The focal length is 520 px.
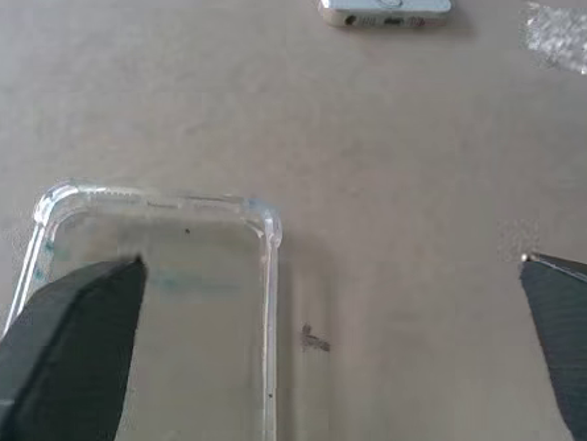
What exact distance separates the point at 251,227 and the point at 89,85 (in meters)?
0.075

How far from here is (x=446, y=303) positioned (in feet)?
0.459

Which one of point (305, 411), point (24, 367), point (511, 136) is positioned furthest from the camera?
point (511, 136)

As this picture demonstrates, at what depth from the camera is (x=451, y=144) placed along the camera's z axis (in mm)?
178

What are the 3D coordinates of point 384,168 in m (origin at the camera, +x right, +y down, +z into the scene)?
(0.029, -0.016, 0.167)

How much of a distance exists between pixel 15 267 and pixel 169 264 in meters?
0.038

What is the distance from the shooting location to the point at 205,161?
15.5cm

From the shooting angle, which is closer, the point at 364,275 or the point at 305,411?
the point at 305,411

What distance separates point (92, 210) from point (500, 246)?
0.117 metres

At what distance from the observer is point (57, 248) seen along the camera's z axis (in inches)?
5.22

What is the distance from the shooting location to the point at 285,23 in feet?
0.669

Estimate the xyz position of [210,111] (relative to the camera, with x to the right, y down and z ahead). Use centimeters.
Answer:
(-2.7, -3.5, 16.8)

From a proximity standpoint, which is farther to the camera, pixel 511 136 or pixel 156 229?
pixel 511 136

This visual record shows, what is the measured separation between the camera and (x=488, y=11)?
23.2 centimetres

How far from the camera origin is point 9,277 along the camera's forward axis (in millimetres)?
126

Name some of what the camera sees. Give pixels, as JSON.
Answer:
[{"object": "clear plastic phone case", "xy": [176, 320]}]

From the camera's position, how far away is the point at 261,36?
19.6 cm

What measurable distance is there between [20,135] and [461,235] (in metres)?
0.133
